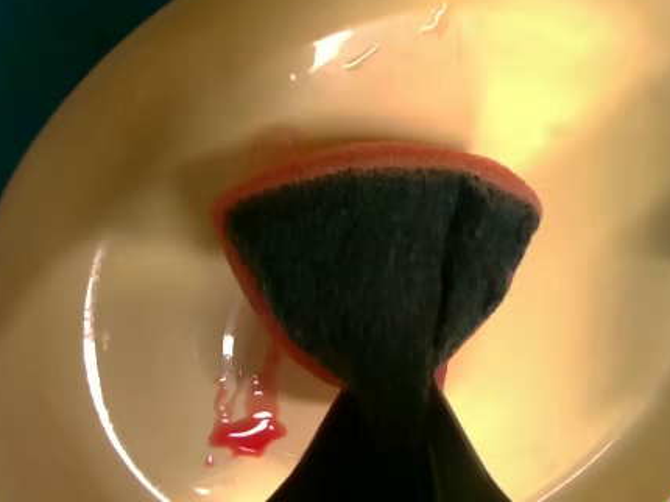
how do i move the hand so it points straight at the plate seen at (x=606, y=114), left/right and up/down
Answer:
Correction is 5.1 centimetres right and 4.3 centimetres up.
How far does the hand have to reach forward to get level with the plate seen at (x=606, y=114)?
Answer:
4.5 centimetres.
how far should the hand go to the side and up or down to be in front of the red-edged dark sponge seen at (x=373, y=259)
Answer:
Approximately 0.2 centimetres left and 3.2 centimetres up.
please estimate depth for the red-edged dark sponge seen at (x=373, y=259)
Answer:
Maybe 7.9 centimetres.
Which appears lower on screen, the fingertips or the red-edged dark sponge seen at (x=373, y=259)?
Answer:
In the image, the fingertips appear lower than the red-edged dark sponge seen at (x=373, y=259).
